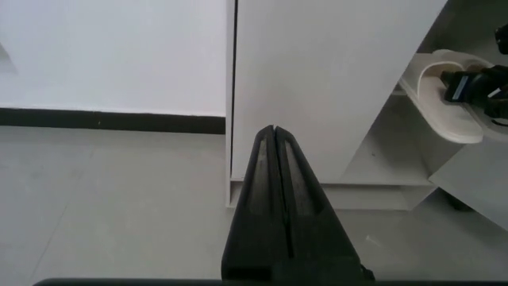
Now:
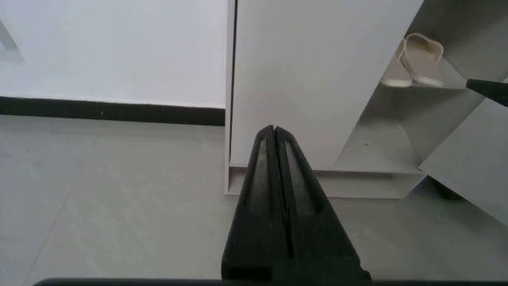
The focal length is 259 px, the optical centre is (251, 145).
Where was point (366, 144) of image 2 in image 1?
[373, 156]
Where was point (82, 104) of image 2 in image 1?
[79, 114]
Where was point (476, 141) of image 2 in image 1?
[493, 155]
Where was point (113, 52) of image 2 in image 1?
[109, 60]
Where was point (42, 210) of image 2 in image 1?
[37, 226]
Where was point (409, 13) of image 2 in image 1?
[426, 24]
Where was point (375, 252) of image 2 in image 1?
[383, 268]
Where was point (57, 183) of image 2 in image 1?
[53, 197]
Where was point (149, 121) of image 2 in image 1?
[148, 131]
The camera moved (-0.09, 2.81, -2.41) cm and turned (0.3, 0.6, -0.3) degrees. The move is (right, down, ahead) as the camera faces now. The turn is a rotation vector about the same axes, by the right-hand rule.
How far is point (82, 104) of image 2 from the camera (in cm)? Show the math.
In image 1: (79, 114)
Lens distortion: small
Corrected for the turn = (79, 114) rotated by (-0.3, -0.6, 0.3) degrees = (75, 114)
Parallax in y = 114 − 104 = 10 px
Pixels from centre = 114 − 145 = -31 px
Depth = (focal length × move down − pixels from centre × move ahead) / parallax = (259 × 2.81 − (-31) × (-2.41)) / 10 = (727.79 − 74.71) / 10 = 653.08 / 10 = 65.3 cm
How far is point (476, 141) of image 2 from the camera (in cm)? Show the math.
In image 1: (493, 155)
Lens distortion: too large to triangulate
Estimated depth ≈ 43.9 cm
